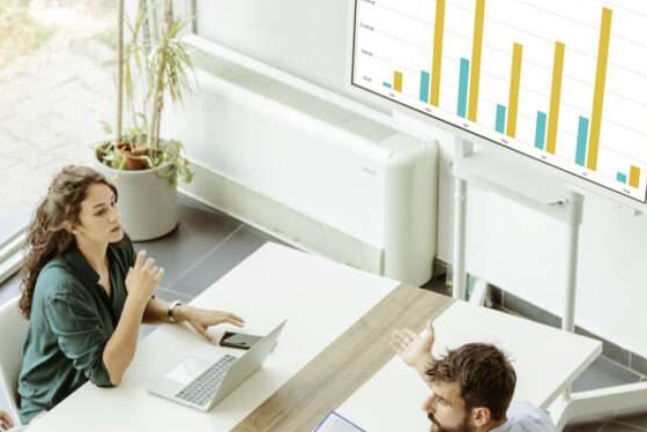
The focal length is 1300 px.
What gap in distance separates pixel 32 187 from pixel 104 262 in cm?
219

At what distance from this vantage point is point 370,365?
3913 mm

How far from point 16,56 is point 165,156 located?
0.83 meters

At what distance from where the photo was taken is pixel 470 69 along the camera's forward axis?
15.3 feet

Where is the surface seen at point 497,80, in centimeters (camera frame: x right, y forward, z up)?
(61, 460, 48)

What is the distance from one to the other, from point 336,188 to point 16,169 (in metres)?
1.48

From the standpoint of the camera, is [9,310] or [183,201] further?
[183,201]

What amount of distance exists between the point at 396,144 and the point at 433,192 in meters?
0.29

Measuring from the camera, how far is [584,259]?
207 inches

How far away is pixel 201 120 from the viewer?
20.8 feet

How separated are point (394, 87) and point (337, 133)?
2.39 ft

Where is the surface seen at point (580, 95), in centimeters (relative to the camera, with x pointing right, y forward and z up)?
(86, 434, 40)

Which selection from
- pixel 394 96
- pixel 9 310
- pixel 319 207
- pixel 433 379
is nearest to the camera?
pixel 433 379

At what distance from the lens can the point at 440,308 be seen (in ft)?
13.7

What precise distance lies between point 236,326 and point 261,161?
2132 mm

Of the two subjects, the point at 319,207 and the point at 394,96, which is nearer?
the point at 394,96

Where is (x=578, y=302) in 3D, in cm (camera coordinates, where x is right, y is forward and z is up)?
(106, 536, -36)

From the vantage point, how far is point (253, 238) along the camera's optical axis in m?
6.22

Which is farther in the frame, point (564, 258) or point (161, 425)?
point (564, 258)

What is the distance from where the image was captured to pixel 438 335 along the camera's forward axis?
4.04 m

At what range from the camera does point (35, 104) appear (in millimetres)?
5959

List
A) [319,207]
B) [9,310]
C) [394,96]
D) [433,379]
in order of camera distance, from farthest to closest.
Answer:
[319,207], [394,96], [9,310], [433,379]

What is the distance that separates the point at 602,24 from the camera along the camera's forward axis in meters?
4.17
